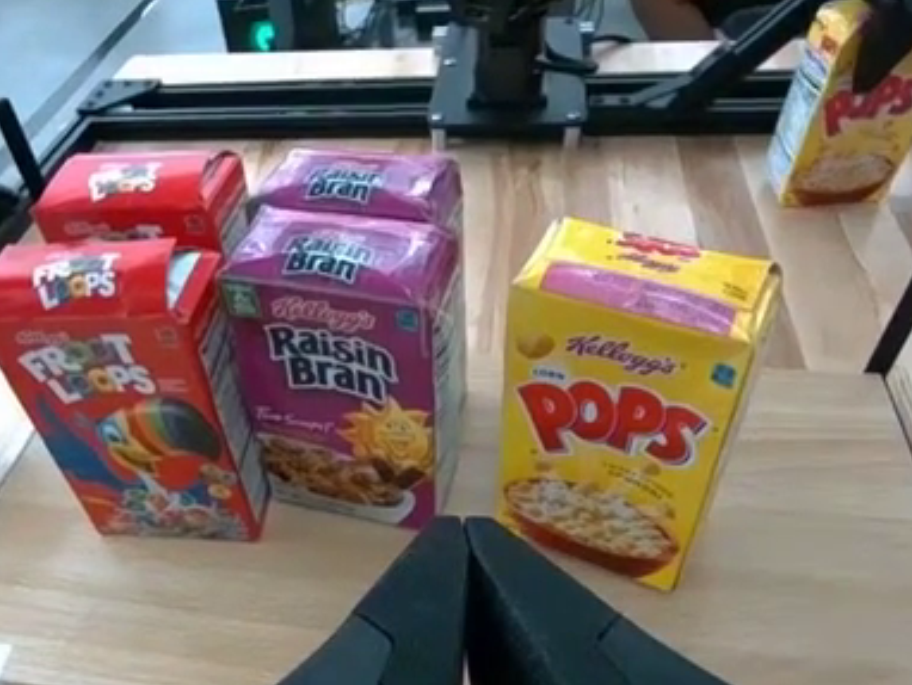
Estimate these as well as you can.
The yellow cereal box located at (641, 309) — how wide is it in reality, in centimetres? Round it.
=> 7 cm.
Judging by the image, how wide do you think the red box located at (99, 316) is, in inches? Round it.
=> 3 in.
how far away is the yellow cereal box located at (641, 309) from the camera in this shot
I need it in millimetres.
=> 225 mm.
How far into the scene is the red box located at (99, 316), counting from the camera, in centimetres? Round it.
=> 25 cm.
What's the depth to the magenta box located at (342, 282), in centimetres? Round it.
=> 24 cm.
